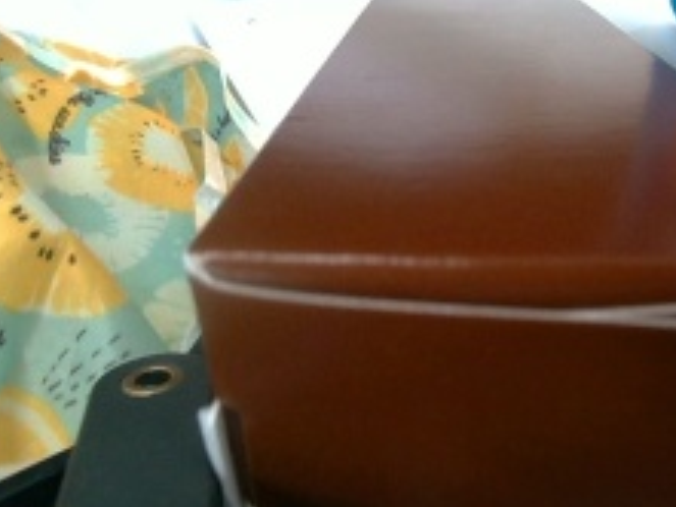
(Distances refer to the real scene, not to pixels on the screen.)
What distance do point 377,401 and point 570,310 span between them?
0.064 ft

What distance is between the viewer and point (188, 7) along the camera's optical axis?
31.8 centimetres

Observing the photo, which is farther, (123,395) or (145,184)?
(145,184)

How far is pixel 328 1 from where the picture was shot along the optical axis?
11.23 inches

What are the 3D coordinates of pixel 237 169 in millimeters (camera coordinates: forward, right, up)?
(236, -33, 29)

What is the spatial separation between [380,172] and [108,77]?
24.0 centimetres

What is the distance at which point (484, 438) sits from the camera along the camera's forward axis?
0.061 m

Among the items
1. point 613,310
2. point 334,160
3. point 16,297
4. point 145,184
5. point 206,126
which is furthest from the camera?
point 206,126

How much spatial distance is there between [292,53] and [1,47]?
0.332 feet

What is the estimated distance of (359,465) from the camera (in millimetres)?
65

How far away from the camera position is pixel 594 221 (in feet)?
0.186

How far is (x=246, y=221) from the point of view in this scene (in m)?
0.061

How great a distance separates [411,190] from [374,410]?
2.1 cm

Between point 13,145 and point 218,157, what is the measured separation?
0.196ft

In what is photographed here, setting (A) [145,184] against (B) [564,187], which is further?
(A) [145,184]

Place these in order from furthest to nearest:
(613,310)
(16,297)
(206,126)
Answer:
(206,126)
(16,297)
(613,310)

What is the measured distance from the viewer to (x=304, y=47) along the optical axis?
0.914ft

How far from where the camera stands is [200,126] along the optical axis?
259 millimetres

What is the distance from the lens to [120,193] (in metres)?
0.205

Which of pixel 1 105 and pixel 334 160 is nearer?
pixel 334 160

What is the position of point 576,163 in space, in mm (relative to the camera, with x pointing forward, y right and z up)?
(68, 26, 10)

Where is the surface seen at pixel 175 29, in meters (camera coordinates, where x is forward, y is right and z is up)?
(0.315, -0.071, 0.102)

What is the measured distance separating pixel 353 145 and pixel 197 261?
2.6 centimetres
